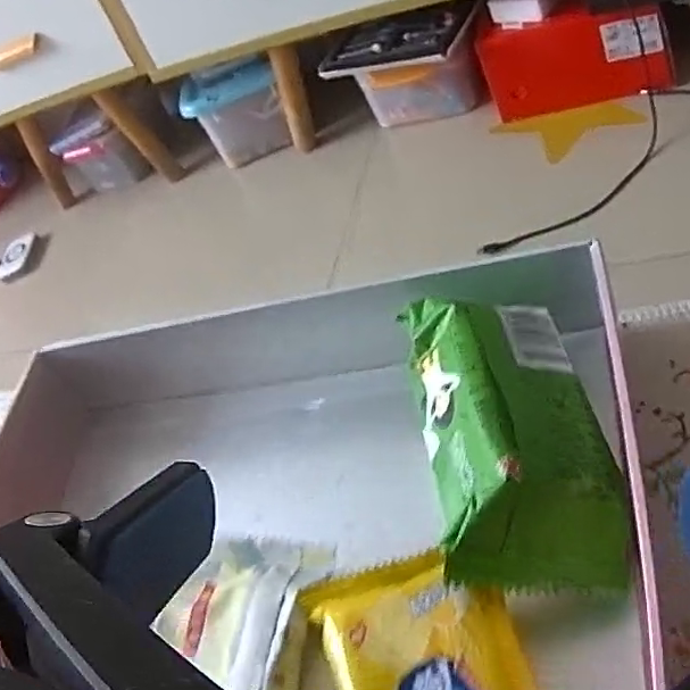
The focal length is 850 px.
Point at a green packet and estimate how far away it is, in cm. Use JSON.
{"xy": [525, 471], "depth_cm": 23.6}
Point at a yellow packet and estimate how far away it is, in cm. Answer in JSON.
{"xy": [405, 636], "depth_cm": 23.1}
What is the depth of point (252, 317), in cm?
33.2
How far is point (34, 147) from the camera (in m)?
1.214
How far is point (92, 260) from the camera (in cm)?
115.4
